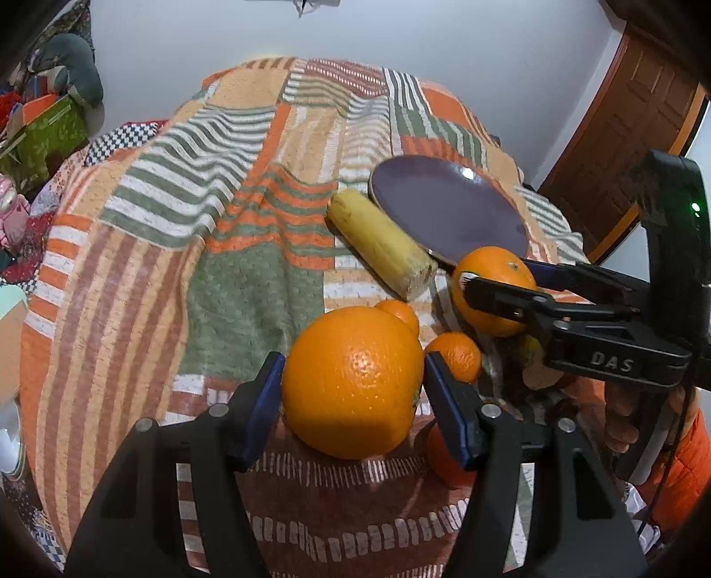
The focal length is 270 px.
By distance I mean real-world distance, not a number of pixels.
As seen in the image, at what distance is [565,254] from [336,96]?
1.455 ft

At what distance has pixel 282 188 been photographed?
24.5 cm

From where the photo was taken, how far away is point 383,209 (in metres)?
0.242

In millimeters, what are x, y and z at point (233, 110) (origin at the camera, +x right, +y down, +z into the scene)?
(-188, -268, 322)

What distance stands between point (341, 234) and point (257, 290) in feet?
0.325

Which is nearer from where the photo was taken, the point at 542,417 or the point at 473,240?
the point at 542,417

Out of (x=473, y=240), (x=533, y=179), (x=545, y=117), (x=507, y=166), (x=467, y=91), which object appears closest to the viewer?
(x=473, y=240)

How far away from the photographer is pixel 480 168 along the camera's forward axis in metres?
0.442

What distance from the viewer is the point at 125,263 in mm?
150

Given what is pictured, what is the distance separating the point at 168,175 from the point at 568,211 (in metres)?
2.349

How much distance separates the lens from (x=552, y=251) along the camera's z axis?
28.9 centimetres

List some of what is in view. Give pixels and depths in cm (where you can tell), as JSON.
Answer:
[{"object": "red tomato", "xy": [445, 458]}, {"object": "striped patchwork blanket", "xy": [249, 294], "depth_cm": 15.9}, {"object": "wooden door", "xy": [622, 147]}, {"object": "large orange", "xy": [351, 383], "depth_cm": 9.0}]

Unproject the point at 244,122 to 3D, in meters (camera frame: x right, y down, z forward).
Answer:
(-0.161, -0.234, 0.315)

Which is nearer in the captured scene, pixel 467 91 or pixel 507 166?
pixel 507 166

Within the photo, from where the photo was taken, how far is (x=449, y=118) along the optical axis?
485mm

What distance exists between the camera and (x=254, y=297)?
0.517 feet

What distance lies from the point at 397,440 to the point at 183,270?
0.526ft

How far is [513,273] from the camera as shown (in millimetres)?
151
